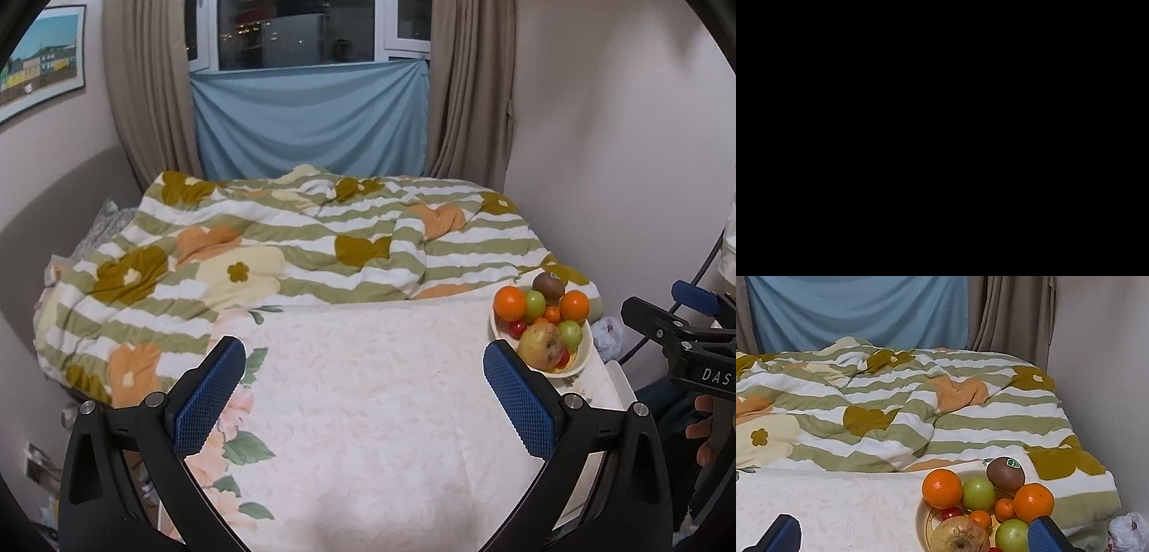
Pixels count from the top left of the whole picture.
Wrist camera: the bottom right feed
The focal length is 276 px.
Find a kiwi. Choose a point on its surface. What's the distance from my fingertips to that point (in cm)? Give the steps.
Where the fingertips would meet: pixel (914, 517), depth ≈ 12.9 cm
Kiwi: pixel (1006, 472), depth ≈ 37.4 cm
Ahead = object depth − fingertip depth = 37.4 − 12.9 = 24.5 cm
Right of the fingertips ≈ 13.3 cm
Down from the fingertips ≈ 0.7 cm
Distance = √(ahead² + right² + down²) = √(24.5² + 13.3² + 0.7²) = 27.9 cm
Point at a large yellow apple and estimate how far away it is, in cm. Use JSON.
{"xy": [959, 545], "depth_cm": 29.9}
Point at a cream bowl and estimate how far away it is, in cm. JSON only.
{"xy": [924, 548], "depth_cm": 33.5}
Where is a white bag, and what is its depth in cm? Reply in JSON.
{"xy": [1128, 535], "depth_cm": 58.2}
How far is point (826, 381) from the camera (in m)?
1.040
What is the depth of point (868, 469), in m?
0.676
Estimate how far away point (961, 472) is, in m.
0.429
